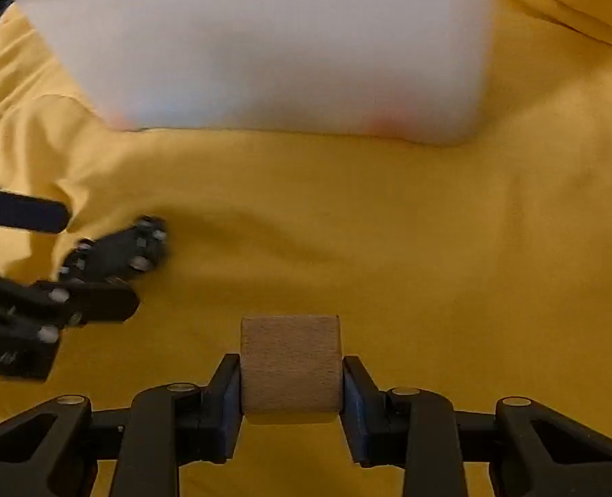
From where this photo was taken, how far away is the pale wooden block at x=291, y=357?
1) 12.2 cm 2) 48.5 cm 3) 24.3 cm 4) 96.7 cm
1) 12.2 cm
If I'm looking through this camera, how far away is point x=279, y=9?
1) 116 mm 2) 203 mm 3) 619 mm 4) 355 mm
2) 203 mm
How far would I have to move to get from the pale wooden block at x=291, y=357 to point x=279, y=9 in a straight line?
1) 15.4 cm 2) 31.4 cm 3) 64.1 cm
1) 15.4 cm
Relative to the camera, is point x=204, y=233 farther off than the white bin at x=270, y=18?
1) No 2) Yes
2) Yes
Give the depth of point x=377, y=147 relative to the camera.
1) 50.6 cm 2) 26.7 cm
2) 26.7 cm
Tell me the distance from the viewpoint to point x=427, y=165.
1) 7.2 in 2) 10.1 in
2) 10.1 in
